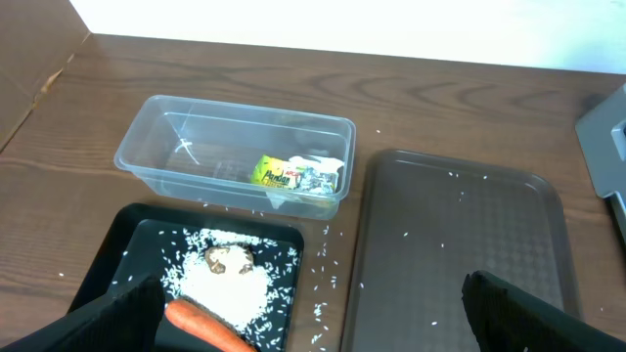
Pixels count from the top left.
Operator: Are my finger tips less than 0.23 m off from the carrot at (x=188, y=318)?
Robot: No
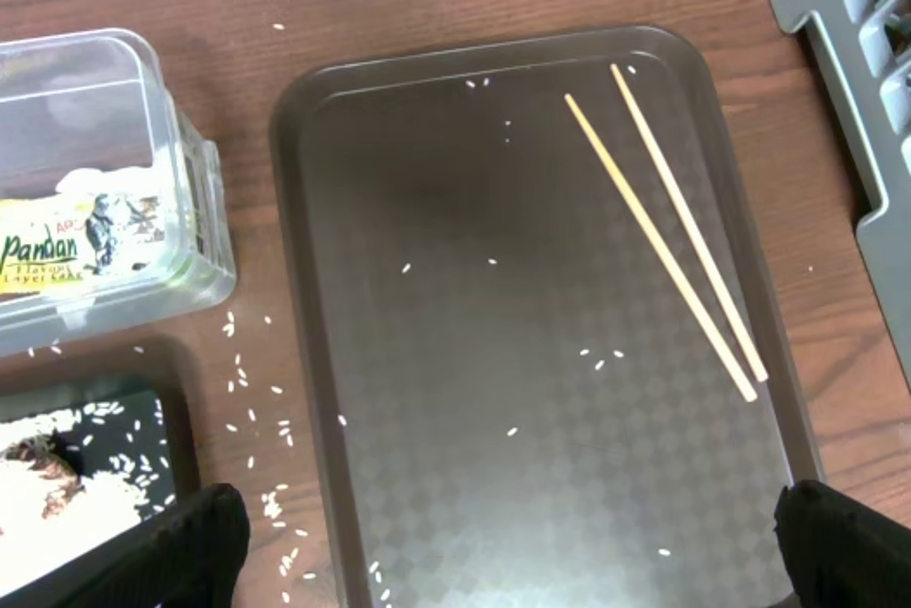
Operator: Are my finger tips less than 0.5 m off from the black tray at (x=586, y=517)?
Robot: Yes
